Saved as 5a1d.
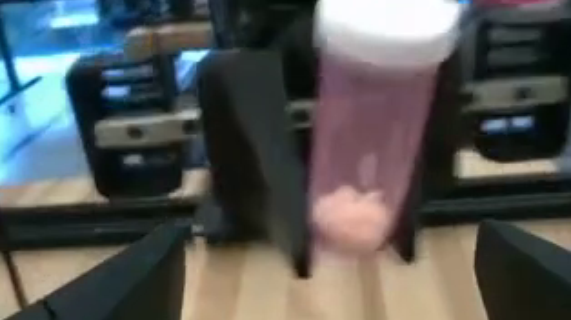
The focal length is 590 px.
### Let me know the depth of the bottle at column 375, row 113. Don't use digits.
Twelve centimetres.

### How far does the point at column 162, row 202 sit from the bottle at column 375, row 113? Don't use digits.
Sixty-one centimetres.

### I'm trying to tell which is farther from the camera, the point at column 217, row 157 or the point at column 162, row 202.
The point at column 162, row 202.

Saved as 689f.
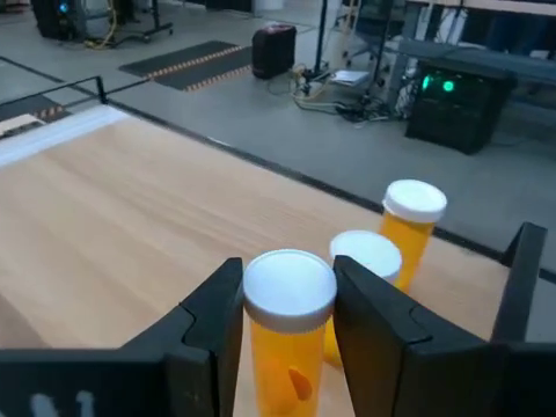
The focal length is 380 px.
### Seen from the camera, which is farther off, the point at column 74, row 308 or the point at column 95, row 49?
The point at column 95, row 49.

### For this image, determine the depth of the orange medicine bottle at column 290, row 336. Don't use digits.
Nine centimetres.

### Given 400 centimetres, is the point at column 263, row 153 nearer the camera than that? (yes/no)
Yes.

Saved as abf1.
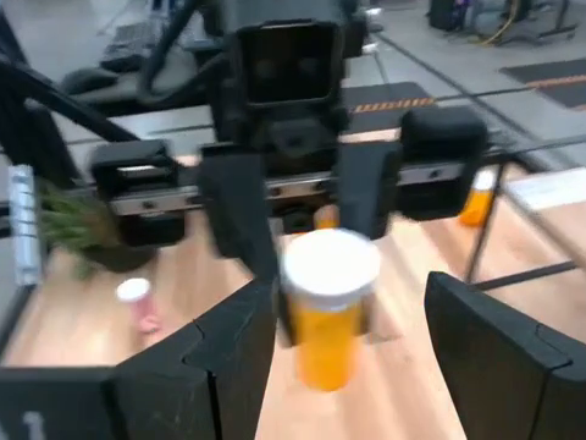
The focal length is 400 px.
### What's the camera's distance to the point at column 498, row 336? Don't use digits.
Seven centimetres.

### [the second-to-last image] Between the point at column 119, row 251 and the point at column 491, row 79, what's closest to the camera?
The point at column 119, row 251.

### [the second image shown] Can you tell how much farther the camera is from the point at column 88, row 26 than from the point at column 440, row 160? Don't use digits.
One hundred seventy-two centimetres.

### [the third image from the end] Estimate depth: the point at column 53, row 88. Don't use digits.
Four hundred fifteen centimetres.

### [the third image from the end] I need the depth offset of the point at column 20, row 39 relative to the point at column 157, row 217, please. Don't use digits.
Three hundred fifty-seven centimetres.

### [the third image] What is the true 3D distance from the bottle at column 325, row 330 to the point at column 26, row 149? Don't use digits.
Fifty-five centimetres.

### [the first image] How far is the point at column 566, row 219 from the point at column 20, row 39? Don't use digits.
Four hundred thirty-seven centimetres.

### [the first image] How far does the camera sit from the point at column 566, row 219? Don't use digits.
Sixty-two centimetres.

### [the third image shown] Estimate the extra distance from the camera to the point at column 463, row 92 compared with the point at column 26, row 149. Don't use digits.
Two hundred forty-seven centimetres.

